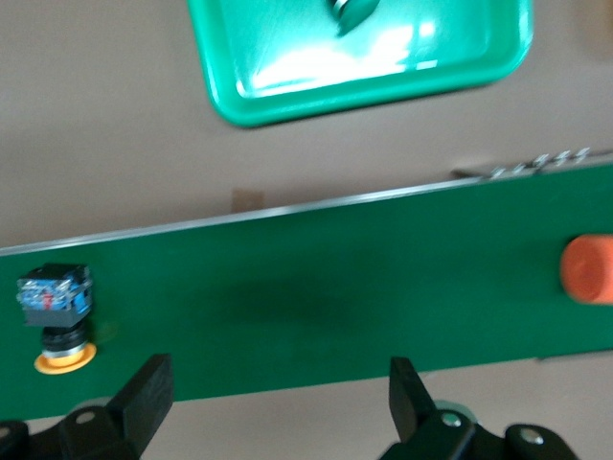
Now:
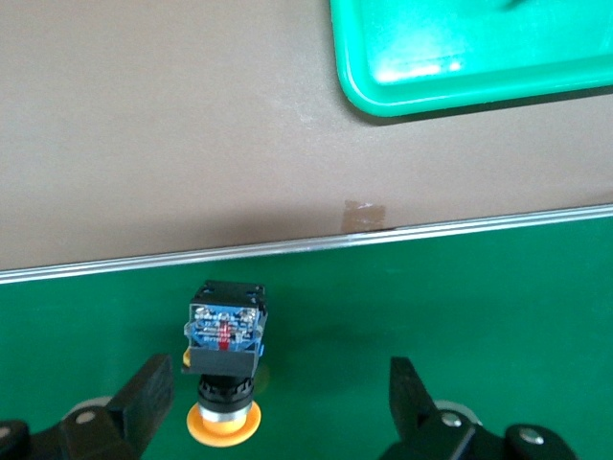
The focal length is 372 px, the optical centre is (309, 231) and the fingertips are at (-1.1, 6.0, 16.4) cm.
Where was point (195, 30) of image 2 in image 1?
[102, 62]
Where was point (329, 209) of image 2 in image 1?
[218, 196]
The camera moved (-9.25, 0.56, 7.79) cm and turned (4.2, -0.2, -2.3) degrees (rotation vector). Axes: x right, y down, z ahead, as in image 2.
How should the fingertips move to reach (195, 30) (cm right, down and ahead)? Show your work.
In image 1: (102, 62)
Lens distortion: small
Corrected for the turn = (102, 62) rotated by (-4.2, 0.2, 2.3) degrees = (116, 86)
Disparity in x = 116 − 195 = -79 px
Pixels from centre = 116 − 309 = -193 px
Depth = (focal length × move right − pixels from centre × move ahead) ÷ disparity = (372 × (-9.25) − (-193) × 7.79) ÷ (-79) = (-3441 − (-1503.47)) ÷ (-79) = -1937.53 ÷ (-79) = 24.5 cm
Right of the camera ≈ -7.6 cm
Down from the camera ≈ -13.4 cm
Offset = (right, down, depth) − fingertips = (-7.6, -13.4, 24.5) − (-1.1, 6.0, 16.4) = (-6.5, -19.4, 8.1) cm
Is that point where the fingertips would close? no
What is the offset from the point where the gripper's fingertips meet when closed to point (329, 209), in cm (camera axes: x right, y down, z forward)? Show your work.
In image 1: (218, 196)
Lens distortion: small
Corrected for the turn = (218, 196) rotated by (-4.2, 0.2, 2.3) degrees = (221, 220)
Disparity in x = 221 − 329 = -108 px
Pixels from centre = 221 − 309 = -88 px
Depth = (focal length × move right − pixels from centre × move ahead) ÷ disparity = (372 × (-9.25) − (-88) × 7.79) ÷ (-108) = (-3441 − (-685.52)) ÷ (-108) = -2755.48 ÷ (-108) = 25.5 cm
Right of the camera = (x − centre x) × depth ÷ focal length = (329 − 309) × 25.5 ÷ 372 = 1.4 cm
Down from the camera = (y − centre y) × depth ÷ focal length = (209 − 231) × 25.5 ÷ 372 = -1.5 cm
Offset = (right, down, depth) − fingertips = (1.4, -1.5, 25.5) − (-1.1, 6.0, 16.4) = (2.5, -7.5, 9.1) cm
Is that point where the fingertips would close? no
